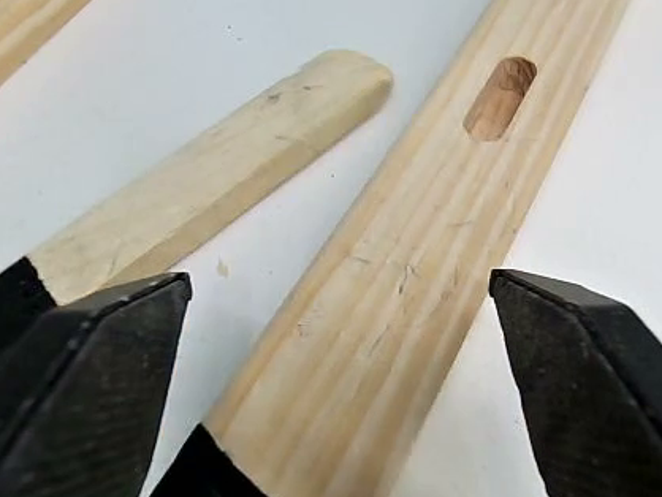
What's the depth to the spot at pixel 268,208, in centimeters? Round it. 15 cm
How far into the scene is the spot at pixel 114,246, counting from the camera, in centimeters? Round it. 13 cm
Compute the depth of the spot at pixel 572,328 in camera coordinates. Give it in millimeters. 69 mm
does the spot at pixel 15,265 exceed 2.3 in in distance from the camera yes
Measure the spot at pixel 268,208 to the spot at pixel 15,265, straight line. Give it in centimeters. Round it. 7 cm
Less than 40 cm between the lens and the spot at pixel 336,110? yes
